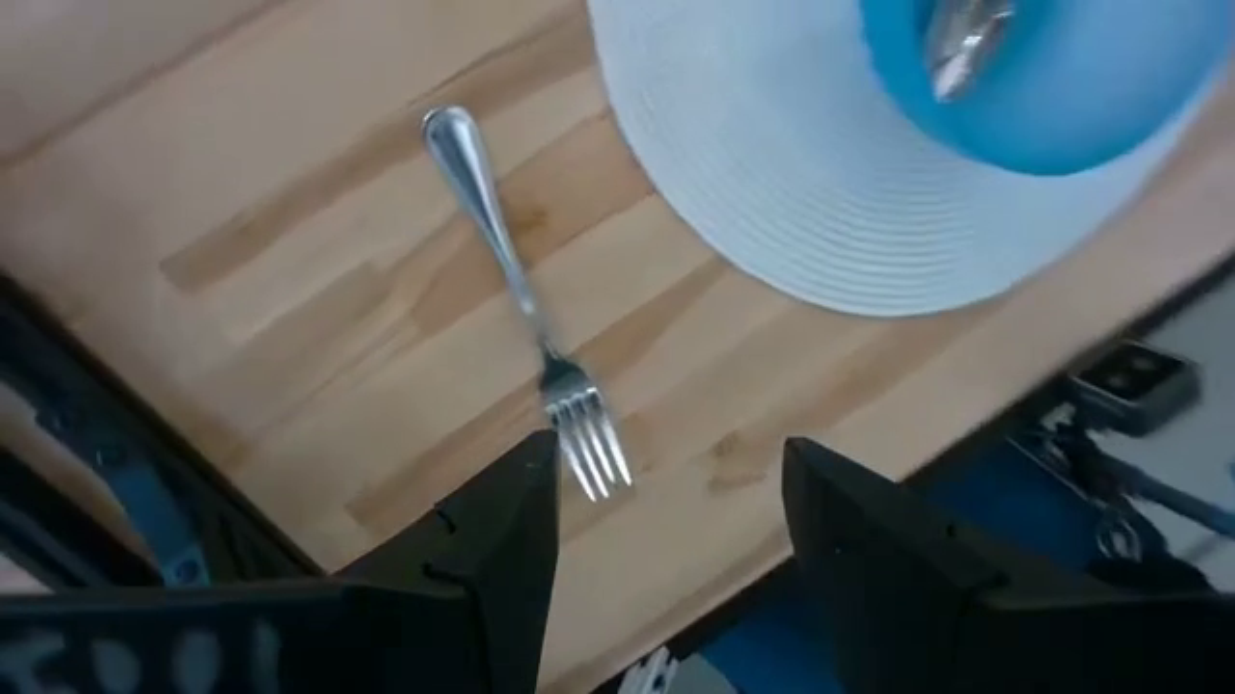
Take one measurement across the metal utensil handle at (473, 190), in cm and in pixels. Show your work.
True size ≈ 9.6 cm
Edge pixels: (441, 109), (523, 313)
Size in pixels = √((523 - 441)² + (313 - 109)²) = 220 px
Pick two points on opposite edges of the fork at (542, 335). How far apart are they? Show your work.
True size ≈ 20.2 cm
Edge pixels: (442, 108), (609, 485)
Size in pixels = √((609 - 442)² + (485 - 108)²) = 412 px
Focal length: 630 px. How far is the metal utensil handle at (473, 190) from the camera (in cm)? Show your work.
Depth = focal length × true size / size in pixels = 630 × 9.6 / 220 = 27.5 cm
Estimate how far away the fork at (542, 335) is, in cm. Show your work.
Depth = focal length × true size / size in pixels = 630 × 20.2 / 412 = 30.9 cm
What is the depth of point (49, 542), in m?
0.261
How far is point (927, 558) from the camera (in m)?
0.065
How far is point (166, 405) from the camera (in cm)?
27.4
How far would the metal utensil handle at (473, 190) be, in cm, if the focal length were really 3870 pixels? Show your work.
Depth = focal length × true size / size in pixels = 3870 × 9.6 / 220 = 168.9 cm
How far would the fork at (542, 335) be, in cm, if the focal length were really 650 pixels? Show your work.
Depth = focal length × true size / size in pixels = 650 × 20.2 / 412 = 31.9 cm
